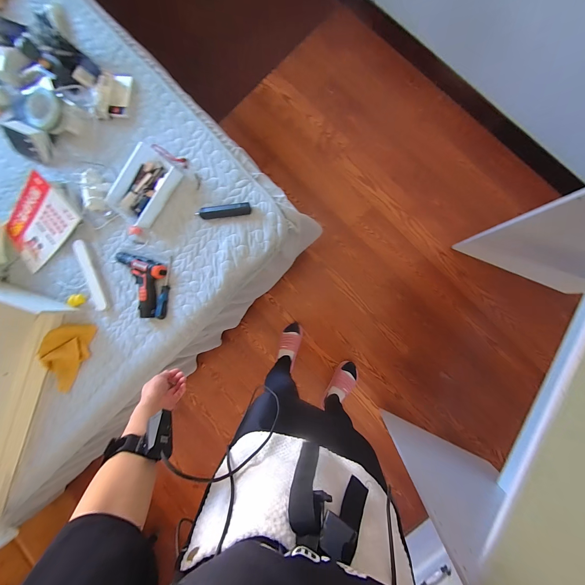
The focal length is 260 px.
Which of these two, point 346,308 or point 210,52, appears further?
point 210,52

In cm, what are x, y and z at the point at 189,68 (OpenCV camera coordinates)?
(-53.8, -116.7, 134.5)

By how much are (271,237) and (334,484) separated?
0.607m

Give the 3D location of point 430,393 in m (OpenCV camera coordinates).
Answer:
(0.607, 0.441, 1.130)

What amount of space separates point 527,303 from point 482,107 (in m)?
0.876

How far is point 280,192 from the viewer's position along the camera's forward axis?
0.779m

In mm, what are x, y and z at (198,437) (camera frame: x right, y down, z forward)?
(-452, 700, 1240)

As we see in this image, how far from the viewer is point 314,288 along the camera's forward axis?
1.218 meters

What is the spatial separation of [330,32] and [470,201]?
3.466 ft

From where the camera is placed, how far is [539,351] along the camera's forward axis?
1.014 meters

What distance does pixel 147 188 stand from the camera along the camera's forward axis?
33.19 inches

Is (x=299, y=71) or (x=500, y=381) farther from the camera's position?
(x=299, y=71)

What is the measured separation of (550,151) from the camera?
1035mm

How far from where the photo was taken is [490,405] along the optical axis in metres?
1.047

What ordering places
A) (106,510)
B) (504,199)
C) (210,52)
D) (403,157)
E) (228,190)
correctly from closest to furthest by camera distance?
(106,510)
(228,190)
(504,199)
(403,157)
(210,52)

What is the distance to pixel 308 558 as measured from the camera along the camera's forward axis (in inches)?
8.35

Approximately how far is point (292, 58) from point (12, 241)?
1.437 m

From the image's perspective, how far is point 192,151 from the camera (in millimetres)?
815

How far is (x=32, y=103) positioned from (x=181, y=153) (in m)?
0.515

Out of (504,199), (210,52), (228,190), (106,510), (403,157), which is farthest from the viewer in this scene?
(210,52)

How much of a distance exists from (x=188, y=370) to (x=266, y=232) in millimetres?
776

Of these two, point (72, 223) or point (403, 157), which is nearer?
point (72, 223)

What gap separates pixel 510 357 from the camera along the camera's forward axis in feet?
3.505
